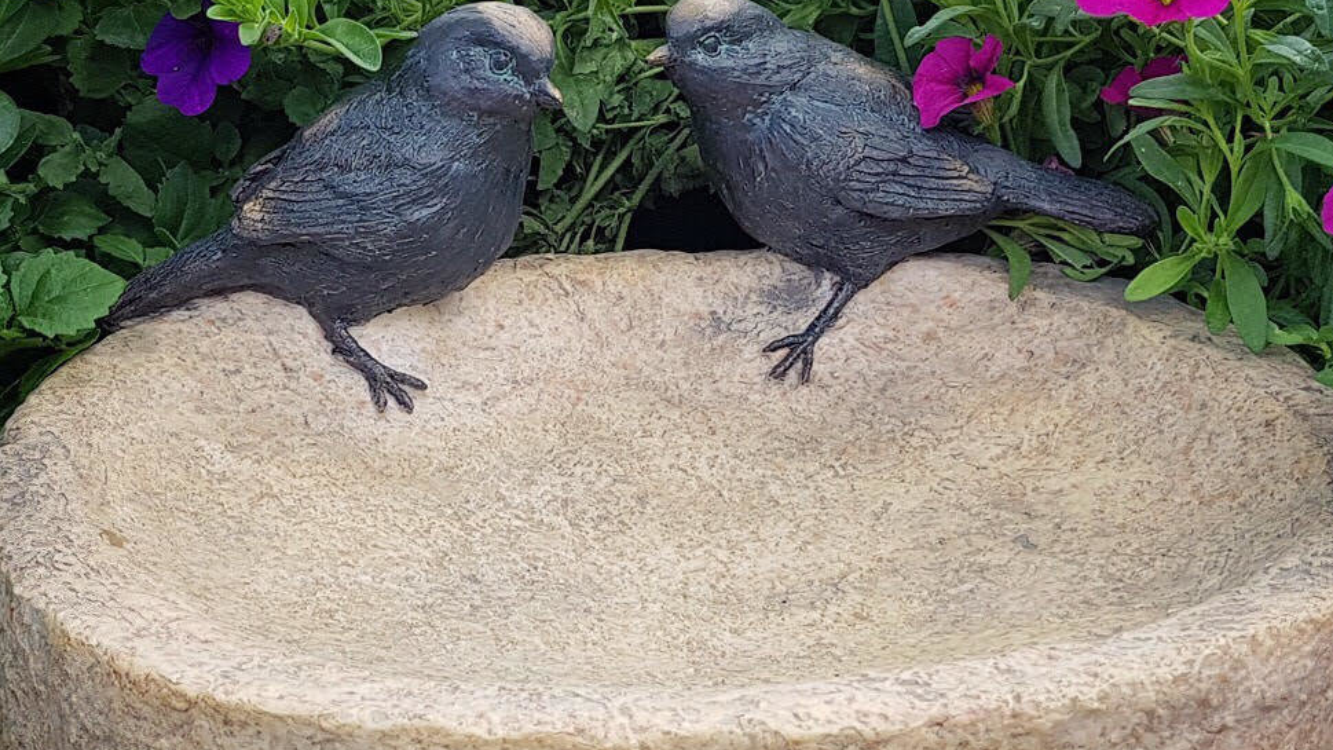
the dark gray bird body near [845, 157] len: 11 cm
camera depth of the dark gray bird body near [845, 157]: 51 cm
the speckled beige stone distance from lens: 47 cm
